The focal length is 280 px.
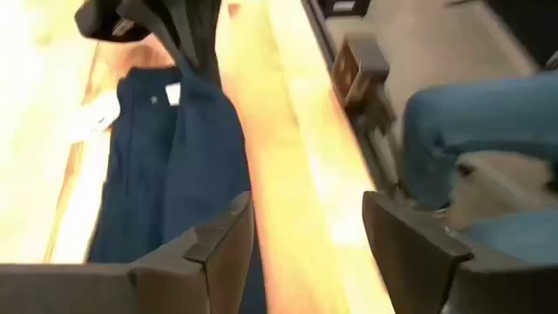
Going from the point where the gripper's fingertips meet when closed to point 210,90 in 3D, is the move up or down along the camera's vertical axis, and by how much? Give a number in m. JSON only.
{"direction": "up", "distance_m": 0.076}

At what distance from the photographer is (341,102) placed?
0.264 meters

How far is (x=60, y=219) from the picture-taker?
195 mm

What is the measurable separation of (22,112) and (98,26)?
99 millimetres

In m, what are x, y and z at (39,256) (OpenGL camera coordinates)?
(-0.157, -0.063, -0.181)

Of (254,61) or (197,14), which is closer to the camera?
(197,14)

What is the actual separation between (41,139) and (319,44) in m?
0.283

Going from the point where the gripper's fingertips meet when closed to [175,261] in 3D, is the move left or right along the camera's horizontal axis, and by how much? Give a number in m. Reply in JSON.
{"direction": "left", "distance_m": 0.032}

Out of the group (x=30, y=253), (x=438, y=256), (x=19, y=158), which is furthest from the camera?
(x=19, y=158)

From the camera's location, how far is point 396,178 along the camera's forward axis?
0.755 feet

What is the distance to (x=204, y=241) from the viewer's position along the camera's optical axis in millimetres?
67

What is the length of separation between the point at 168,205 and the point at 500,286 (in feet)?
0.634

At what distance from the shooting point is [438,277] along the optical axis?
62mm

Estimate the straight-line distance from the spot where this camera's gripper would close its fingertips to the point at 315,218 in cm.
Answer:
10.5

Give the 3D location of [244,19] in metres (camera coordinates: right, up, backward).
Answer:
(-0.044, 0.169, -0.338)

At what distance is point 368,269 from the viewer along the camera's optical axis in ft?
0.637

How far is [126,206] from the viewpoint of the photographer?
0.203m

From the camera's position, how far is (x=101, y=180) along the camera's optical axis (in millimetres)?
213

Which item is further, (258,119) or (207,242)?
(258,119)

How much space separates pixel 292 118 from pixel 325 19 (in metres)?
0.171

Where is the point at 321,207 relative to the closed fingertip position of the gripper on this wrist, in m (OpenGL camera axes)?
(0.020, -0.017, -0.106)

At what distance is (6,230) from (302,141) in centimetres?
22.2

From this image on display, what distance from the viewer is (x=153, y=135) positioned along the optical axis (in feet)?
0.779

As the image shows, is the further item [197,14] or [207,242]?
[197,14]

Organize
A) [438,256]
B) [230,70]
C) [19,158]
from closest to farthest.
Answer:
[438,256] → [19,158] → [230,70]

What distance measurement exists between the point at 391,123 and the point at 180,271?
0.209 m

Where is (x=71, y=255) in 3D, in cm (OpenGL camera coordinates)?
(-13.8, -6.2, -18.3)
